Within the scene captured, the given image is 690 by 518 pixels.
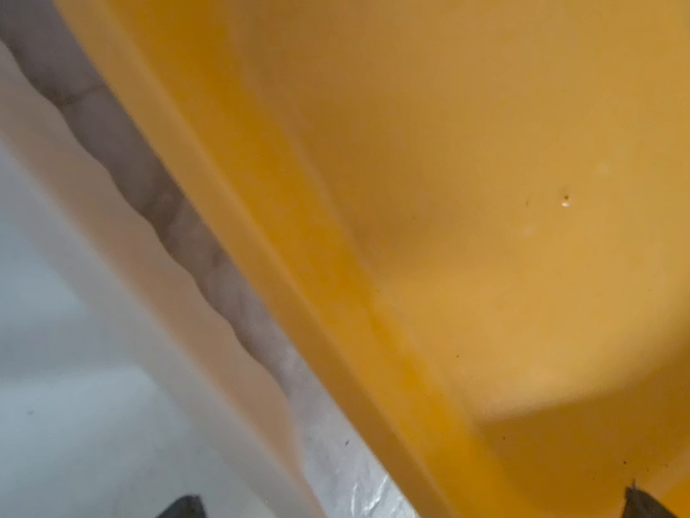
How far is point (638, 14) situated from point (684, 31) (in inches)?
0.69

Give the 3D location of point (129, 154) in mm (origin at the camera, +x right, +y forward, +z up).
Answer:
(-54, 121, 25)

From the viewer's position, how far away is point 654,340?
13.7 cm

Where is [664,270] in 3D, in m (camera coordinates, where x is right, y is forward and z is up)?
(0.113, 0.134, -0.004)

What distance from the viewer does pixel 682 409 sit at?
0.461 feet

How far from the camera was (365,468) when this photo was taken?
0.14 metres

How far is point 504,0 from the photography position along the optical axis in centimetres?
12.0

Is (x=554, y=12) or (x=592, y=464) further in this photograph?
(x=592, y=464)

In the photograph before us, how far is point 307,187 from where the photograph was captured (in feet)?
0.40

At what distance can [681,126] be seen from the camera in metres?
0.13

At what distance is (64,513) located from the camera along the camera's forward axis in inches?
5.29

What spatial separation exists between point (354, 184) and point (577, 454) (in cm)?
12.0

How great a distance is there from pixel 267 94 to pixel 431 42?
0.156ft

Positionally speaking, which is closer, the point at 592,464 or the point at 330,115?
the point at 330,115

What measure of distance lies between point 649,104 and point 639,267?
0.05m

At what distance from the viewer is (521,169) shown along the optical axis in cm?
12.6

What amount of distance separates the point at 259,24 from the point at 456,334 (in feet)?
0.32

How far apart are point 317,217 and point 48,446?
0.10m

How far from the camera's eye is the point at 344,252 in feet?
0.41

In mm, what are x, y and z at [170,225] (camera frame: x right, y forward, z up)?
(-45, 125, 8)
